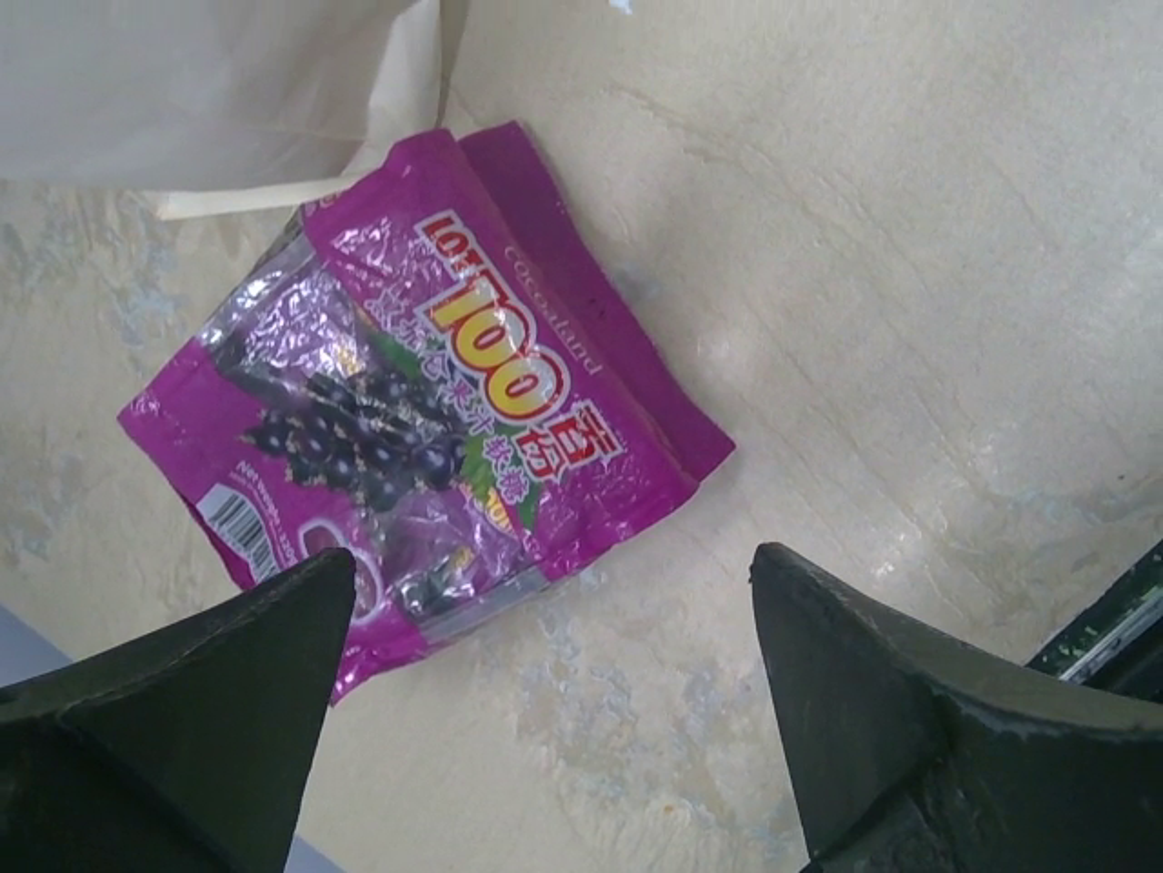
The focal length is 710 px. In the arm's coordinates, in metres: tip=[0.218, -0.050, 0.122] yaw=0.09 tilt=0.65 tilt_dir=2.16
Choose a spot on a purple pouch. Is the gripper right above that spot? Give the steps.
Purple pouch: pixel (429, 391)
Going straight down, the gripper lands at: (624, 485)
Error right in the picture ≈ -0.061 m
Error up in the picture ≈ 0.022 m
Picture right, in the arm's axes = (cos(yaw), sin(yaw)) = (cos(0.09), sin(0.09)) = (0.996, 0.090)
Picture up, in the arm's axes = (-sin(yaw), cos(yaw)) = (-0.090, 0.996)
Move = error right · picture right + error up · picture up = -0.061 · (0.996, 0.090) + 0.022 · (-0.090, 0.996) = (-0.063, 0.016) m
Goal = tip + move = (0.218, -0.050) + (-0.063, 0.016) = (0.155, -0.034) m
Distance to move = √((-0.063)² + 0.016²) = 0.065 m
Lined up (within 0.02 m)? 0.065 ≥ 0.02, so no
